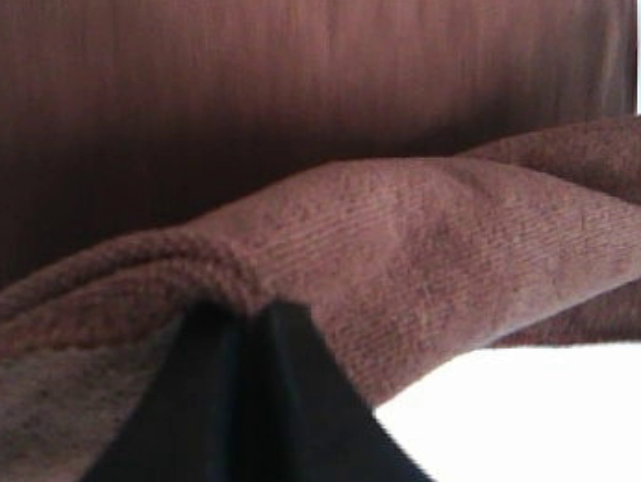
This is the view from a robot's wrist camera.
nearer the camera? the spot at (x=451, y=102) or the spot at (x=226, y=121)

That's the spot at (x=226, y=121).

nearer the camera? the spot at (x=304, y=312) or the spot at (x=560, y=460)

That's the spot at (x=304, y=312).

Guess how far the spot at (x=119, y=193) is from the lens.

The camera is 20 centimeters from the spot at (x=119, y=193).

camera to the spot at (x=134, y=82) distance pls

Approximately 20 centimeters.

